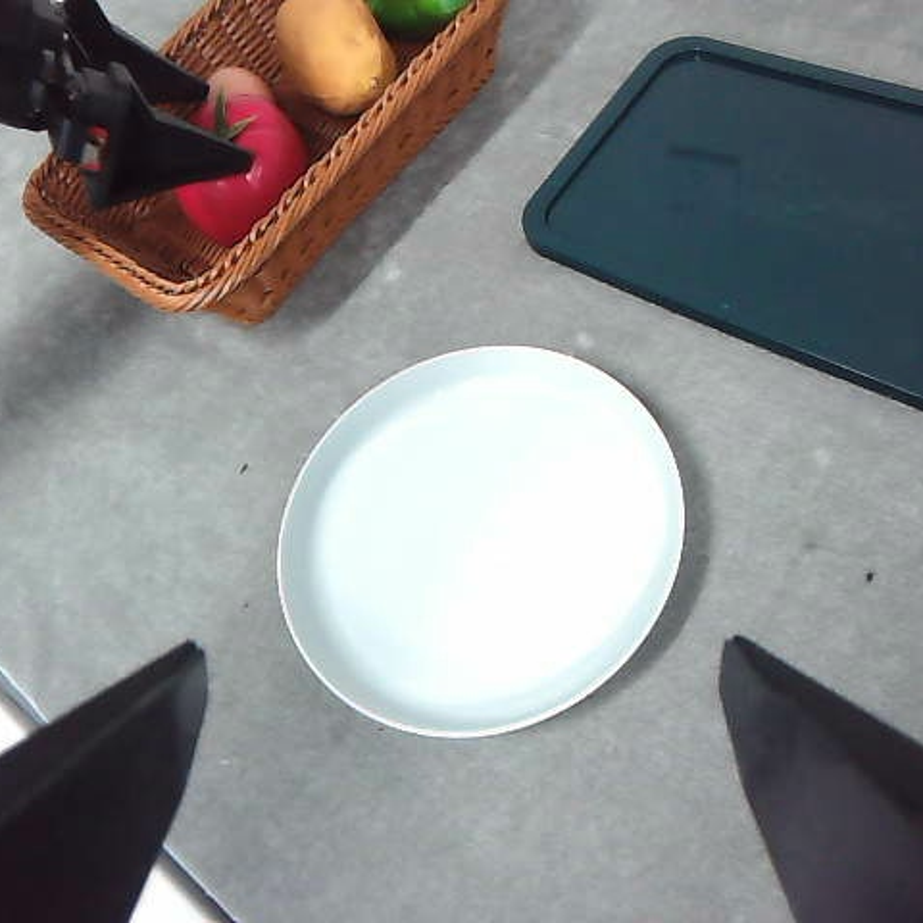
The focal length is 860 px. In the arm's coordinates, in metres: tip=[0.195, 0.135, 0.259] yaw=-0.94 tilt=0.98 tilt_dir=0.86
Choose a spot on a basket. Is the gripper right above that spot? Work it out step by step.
Basket: pixel (295, 218)
Where the gripper would land: (670, 882)
Gap right in the picture ≈ -0.144 m
Gap up in the picture ≈ 0.303 m
Picture right, in the arm's axes = (cos(yaw), sin(yaw)) = (cos(-0.94), sin(-0.94)) = (0.590, -0.808)
Picture up, in the arm's axes = (-sin(yaw), cos(yaw)) = (0.808, 0.590)
Move = gap right × picture right + gap up × picture up = -0.144 × (0.590, -0.808) + 0.303 × (0.808, 0.590) = (0.160, 0.295) m
Goal = tip + move = (0.195, 0.135) + (0.160, 0.295) = (0.355, 0.430) m
Length of the move = √(0.160² + 0.295²) = 0.336 m
Lined up (within 0.02 m)? 0.336 ≥ 0.02, so no
